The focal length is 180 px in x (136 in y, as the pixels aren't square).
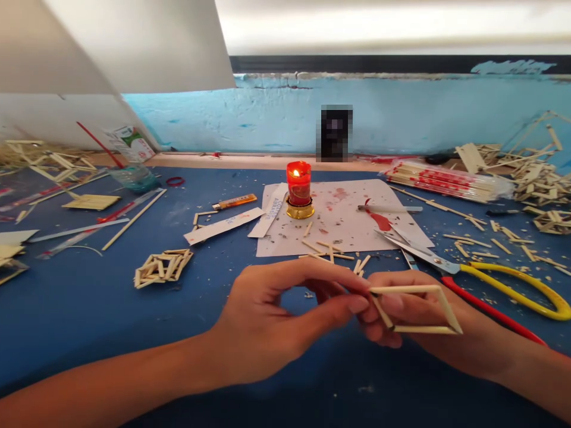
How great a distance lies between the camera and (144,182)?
0.43 m

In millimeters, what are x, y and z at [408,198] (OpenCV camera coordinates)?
(260, -42, 364)

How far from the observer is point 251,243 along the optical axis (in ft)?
1.01

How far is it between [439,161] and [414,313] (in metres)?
0.58

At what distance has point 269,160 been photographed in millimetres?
537

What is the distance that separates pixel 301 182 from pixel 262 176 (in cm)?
21.7

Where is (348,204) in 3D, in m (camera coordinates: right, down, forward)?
(0.127, -0.026, 0.360)

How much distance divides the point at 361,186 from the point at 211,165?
15.67 inches

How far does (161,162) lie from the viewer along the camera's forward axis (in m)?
0.55

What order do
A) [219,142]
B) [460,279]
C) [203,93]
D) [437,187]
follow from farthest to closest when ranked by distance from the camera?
[219,142], [203,93], [437,187], [460,279]

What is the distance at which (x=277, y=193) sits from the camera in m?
0.39

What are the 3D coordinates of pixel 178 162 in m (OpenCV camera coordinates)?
(-0.297, -0.193, 0.550)

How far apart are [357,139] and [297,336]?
0.57m

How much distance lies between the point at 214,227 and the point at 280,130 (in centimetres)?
40.4

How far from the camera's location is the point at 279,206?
14.38 inches

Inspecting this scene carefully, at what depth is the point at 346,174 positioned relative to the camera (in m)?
0.45

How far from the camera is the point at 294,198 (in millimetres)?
306

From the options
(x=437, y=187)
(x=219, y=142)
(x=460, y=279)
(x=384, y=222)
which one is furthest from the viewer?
(x=219, y=142)

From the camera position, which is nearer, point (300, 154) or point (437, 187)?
point (437, 187)

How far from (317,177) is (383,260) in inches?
11.52

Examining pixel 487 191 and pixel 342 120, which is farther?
pixel 342 120

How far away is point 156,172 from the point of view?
507mm
